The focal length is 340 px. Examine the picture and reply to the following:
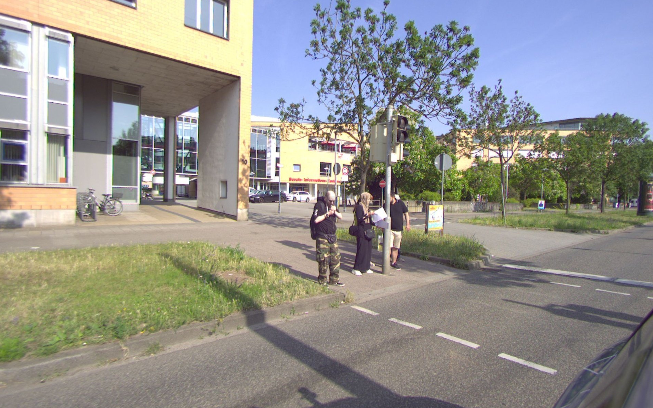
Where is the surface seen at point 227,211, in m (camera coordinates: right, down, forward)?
(-4.89, 0.37, 16.77)

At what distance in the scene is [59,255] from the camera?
706 cm

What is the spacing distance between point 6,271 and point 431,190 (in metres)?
36.1

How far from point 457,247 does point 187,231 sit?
28.5 ft

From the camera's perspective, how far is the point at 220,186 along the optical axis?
17.5 meters

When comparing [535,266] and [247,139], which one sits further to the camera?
[247,139]

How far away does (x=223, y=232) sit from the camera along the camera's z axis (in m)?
11.8

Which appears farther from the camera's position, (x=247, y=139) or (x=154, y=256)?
(x=247, y=139)

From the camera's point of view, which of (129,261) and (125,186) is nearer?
(129,261)

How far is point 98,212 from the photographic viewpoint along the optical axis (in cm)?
1537

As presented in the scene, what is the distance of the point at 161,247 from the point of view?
833cm

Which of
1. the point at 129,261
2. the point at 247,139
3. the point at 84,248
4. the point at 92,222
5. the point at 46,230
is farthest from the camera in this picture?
the point at 247,139

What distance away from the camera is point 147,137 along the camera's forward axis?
46579 mm

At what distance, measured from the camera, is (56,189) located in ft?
37.6

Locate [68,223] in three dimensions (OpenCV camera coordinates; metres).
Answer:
(-8.97, 0.65, 11.71)

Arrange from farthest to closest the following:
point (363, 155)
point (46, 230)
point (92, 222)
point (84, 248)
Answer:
1. point (363, 155)
2. point (92, 222)
3. point (46, 230)
4. point (84, 248)

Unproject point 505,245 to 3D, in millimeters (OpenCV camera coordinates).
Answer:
(5956, 1344, 11454)

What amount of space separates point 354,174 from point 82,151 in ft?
65.8

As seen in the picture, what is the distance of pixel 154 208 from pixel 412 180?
23191 millimetres

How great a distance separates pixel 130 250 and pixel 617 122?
43551mm

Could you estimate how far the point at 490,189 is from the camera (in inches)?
1649

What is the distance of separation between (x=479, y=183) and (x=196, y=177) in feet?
117

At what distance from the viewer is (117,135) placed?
1678 centimetres
